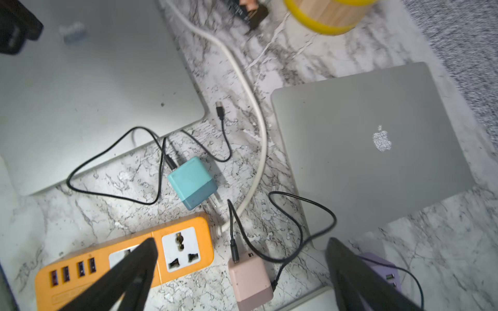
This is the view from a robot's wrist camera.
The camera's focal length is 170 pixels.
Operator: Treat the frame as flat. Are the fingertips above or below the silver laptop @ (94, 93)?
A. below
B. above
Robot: A
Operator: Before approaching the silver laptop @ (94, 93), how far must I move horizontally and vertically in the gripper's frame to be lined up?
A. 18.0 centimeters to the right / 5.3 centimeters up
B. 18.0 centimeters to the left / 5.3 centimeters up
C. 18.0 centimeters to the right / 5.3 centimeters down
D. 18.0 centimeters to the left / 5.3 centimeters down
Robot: B
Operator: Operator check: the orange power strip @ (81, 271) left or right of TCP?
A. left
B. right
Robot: A
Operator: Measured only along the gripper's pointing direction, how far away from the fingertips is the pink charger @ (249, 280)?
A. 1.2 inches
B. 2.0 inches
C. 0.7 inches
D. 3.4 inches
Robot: B
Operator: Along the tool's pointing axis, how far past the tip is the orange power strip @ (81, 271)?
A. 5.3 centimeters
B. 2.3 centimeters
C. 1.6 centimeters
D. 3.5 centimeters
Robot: D
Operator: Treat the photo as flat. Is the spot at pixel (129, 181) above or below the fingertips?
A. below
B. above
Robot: B
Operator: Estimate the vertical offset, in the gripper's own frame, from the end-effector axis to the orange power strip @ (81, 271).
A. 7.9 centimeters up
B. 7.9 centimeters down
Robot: B
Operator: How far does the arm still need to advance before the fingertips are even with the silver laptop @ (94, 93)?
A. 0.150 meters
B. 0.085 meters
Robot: A
